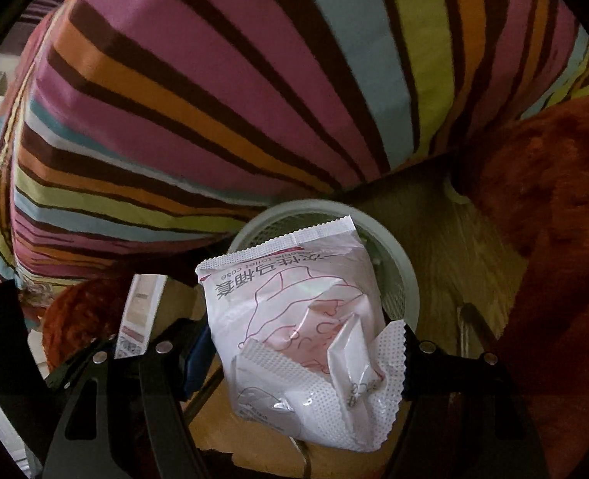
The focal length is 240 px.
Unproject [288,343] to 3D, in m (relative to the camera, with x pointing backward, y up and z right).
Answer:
(-0.075, -0.035, -0.002)

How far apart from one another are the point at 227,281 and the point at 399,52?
0.130m

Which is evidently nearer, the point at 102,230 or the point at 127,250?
the point at 102,230

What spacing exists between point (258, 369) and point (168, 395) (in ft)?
0.102

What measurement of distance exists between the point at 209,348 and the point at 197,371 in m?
0.017

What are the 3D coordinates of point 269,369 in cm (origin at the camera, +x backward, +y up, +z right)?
(-6.7, -4.1, -0.8)

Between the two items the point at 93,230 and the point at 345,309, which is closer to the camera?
the point at 345,309

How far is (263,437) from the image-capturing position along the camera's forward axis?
546 millimetres

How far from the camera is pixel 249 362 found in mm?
69

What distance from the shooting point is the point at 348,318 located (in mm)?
77

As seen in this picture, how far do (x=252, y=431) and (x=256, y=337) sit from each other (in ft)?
2.466

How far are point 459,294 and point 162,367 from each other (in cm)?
51.1

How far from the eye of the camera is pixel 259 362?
0.224 feet

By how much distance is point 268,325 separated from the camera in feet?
0.260

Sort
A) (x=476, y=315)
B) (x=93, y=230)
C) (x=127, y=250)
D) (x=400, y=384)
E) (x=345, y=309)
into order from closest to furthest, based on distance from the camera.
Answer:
(x=400, y=384) → (x=345, y=309) → (x=93, y=230) → (x=127, y=250) → (x=476, y=315)

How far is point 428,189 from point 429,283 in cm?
18.7

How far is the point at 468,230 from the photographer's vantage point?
0.383 meters

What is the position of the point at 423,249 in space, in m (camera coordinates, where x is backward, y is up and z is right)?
(-0.418, -0.020, 0.254)

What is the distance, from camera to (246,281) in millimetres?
90

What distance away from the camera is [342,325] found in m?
0.077

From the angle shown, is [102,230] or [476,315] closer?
[102,230]

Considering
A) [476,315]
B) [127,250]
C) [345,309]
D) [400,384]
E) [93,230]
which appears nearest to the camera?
[400,384]

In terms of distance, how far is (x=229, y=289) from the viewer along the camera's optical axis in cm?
9.1
